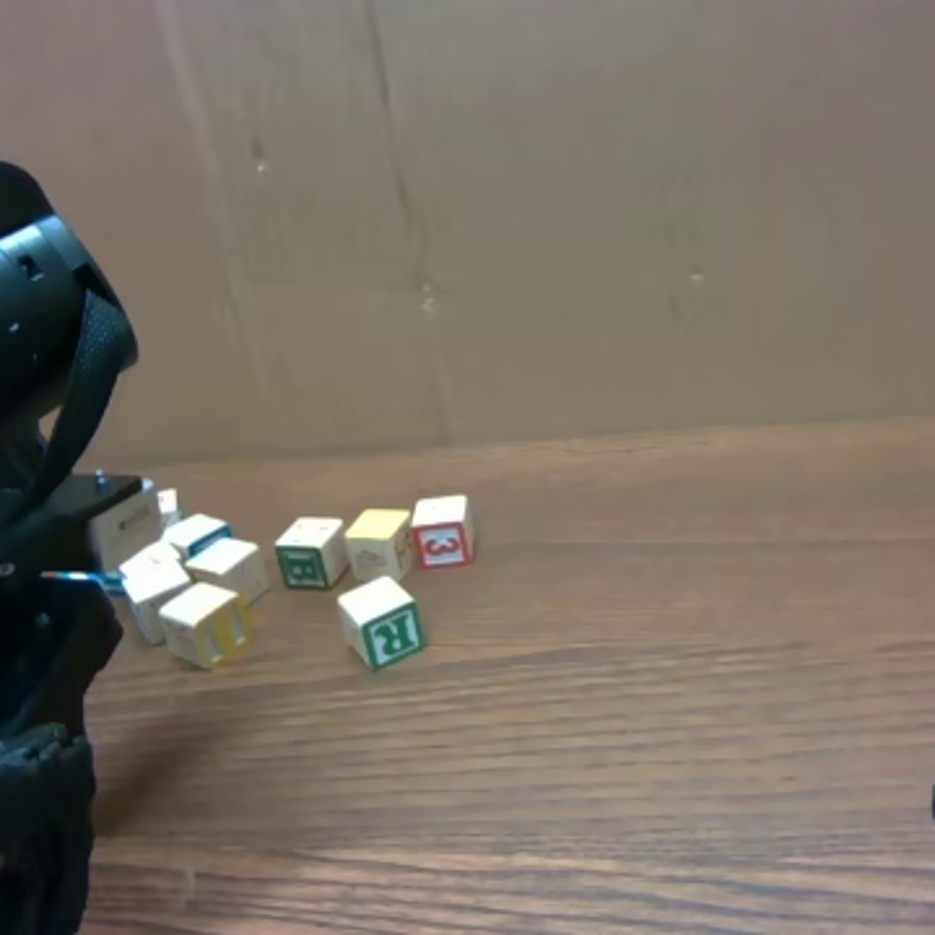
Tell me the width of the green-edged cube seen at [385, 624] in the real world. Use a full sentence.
A grasp on the green-edged cube seen at [385, 624] requires a jaw opening of about 3.4 centimetres.

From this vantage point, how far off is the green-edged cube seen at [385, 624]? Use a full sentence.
Measured from the camera, the green-edged cube seen at [385, 624] is 40.7 centimetres away.

